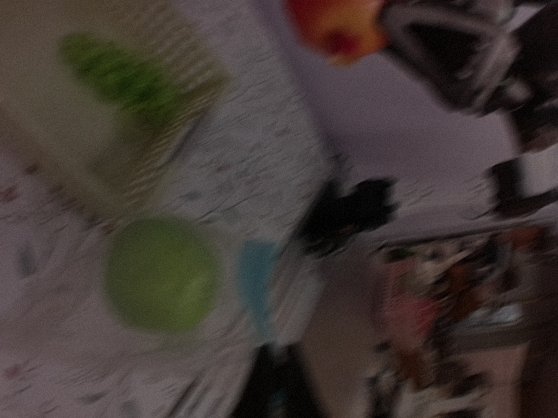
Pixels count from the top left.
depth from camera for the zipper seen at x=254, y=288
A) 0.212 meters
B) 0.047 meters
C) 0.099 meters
C
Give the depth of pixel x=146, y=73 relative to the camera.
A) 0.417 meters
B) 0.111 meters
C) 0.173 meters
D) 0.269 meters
D
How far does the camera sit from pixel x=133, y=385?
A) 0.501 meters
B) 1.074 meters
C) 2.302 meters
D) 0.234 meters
D
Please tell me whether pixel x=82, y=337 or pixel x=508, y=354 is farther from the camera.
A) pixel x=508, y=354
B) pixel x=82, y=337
A
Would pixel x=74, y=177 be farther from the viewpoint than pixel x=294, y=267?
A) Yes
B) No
B
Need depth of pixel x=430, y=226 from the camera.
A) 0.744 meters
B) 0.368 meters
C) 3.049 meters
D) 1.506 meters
A
